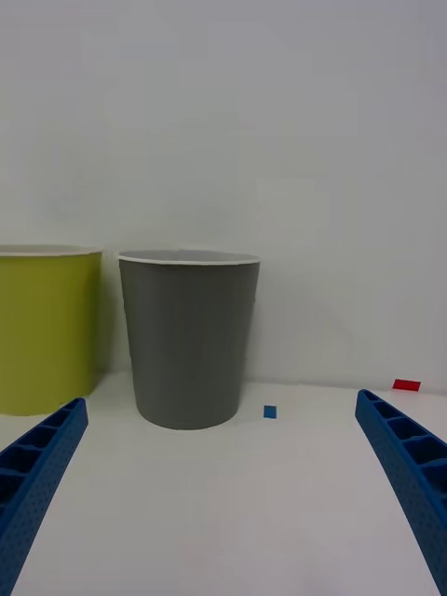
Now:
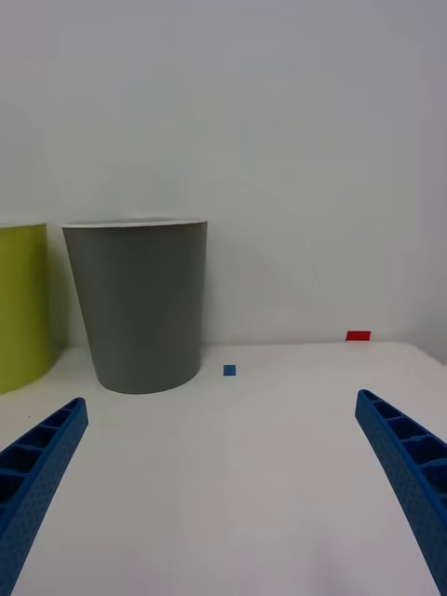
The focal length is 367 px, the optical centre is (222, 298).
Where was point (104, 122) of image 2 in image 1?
[164, 157]
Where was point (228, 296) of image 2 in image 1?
[272, 333]
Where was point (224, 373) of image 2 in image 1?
[265, 415]
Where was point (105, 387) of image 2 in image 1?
[143, 416]
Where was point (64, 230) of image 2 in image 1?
[120, 261]
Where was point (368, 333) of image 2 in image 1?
[417, 384]
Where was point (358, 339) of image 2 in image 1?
[406, 389]
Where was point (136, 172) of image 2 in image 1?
[190, 206]
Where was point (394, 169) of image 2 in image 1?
out of view
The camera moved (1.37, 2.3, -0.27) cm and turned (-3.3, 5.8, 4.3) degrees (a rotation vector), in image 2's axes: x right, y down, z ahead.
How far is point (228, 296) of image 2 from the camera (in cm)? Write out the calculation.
Same point in image 1: (272, 333)
Lens distortion: small
Without the rotation = (272, 333) rotated by (3.3, -5.8, -4.3) degrees = (236, 309)
Shift in y = 309 - 296 = 13 px
Pixels from centre = 309 - 298 = 11 px
Depth = (focal length · move down - pixels from centre · move ahead) / shift = (367 · 2.3 - 11 · (-0.27)) / 13 = (844.1 - (-2.97)) / 13 = 847.07 / 13 = 65.2 cm
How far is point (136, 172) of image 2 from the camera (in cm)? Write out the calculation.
Same point in image 1: (190, 206)
Lens distortion: small
Without the rotation = (190, 206) rotated by (3.3, -5.8, -4.3) degrees = (143, 186)
Shift in y = 186 - 172 = 14 px
Pixels from centre = 186 - 298 = -112 px
Depth = (focal length · move down - pixels from centre · move ahead) / shift = (367 · 2.3 - (-112) · (-0.27)) / 14 = (844.1 - 30.24) / 14 = 813.86 / 14 = 58.1 cm
